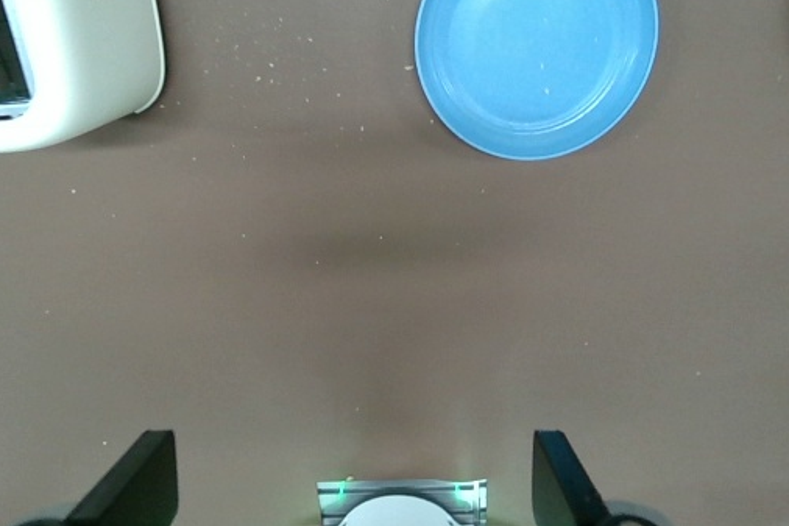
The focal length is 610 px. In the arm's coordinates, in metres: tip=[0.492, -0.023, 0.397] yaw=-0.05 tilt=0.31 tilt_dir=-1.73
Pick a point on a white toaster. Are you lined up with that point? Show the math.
White toaster: pixel (27, 44)
Where the gripper would land: (398, 109)
Gap right in the image ≈ -0.219 m
Gap up in the image ≈ 0.080 m
Image right, in the arm's axes = (cos(yaw), sin(yaw)) = (cos(-0.05), sin(-0.05)) = (0.999, -0.050)
Image up, in the arm's axes = (-sin(yaw), cos(yaw)) = (0.050, 0.999)
Move = gap right * image right + gap up * image up = -0.219 * (0.999, -0.050) + 0.080 * (0.050, 0.999) = (-0.215, 0.091) m
Target = tip + move = (0.492, -0.023) + (-0.215, 0.091) = (0.277, 0.068) m
Distance to move = sqrt((-0.215)^2 + 0.091^2) = 0.233 m
Lined up (within 0.02 m)? 0.233 >= 0.02, so no
